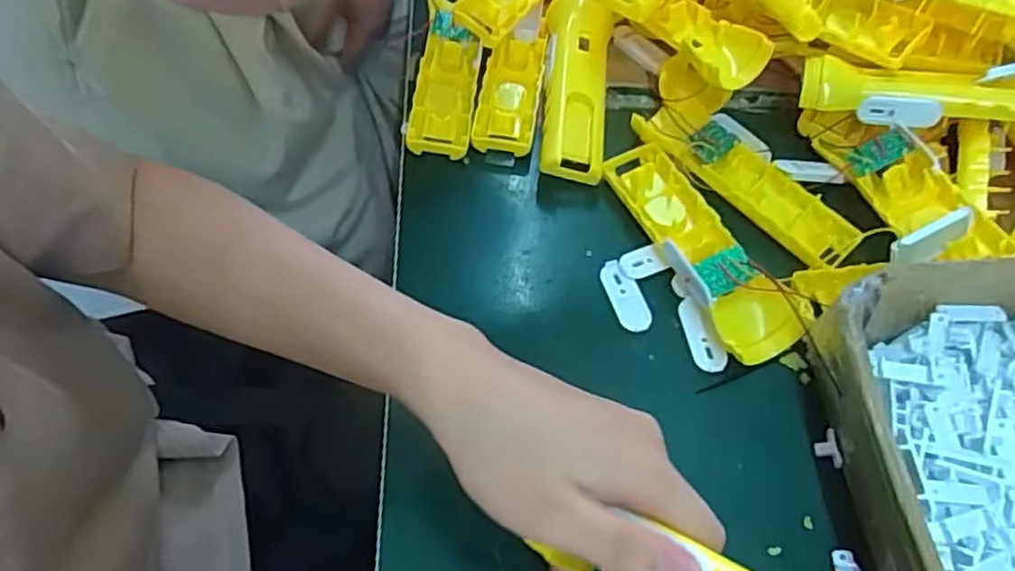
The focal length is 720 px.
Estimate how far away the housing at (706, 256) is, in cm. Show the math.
Edges: (608, 160), (789, 349)
True span ≈ 16.3 cm
Span in pixels = √((789 - 608)² + (349 - 160)²) = 262 px
Distance = focal length × true span / span in pixels = 720 × 16.3 / 262 = 44.8 cm
